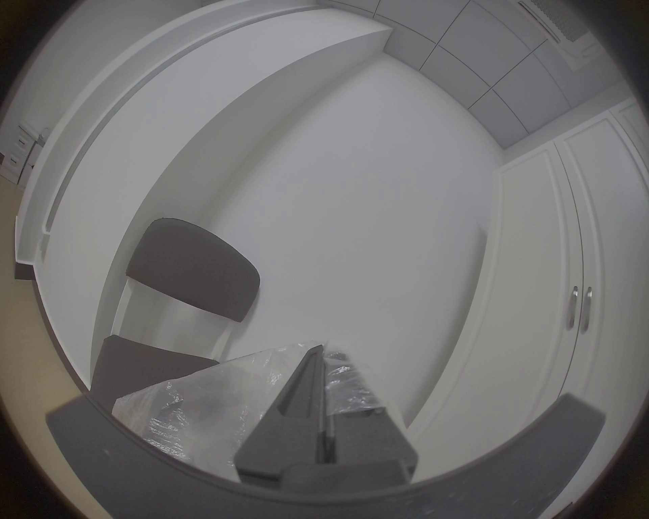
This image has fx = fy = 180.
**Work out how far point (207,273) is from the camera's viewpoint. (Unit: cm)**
I'd say 43.0 cm.

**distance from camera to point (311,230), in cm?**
The depth is 66.1 cm.

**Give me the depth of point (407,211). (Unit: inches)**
Roughly 29.6 in.

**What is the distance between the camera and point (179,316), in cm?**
53.0 cm.

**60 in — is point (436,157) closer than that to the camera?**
Yep

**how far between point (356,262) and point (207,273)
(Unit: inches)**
20.3 in

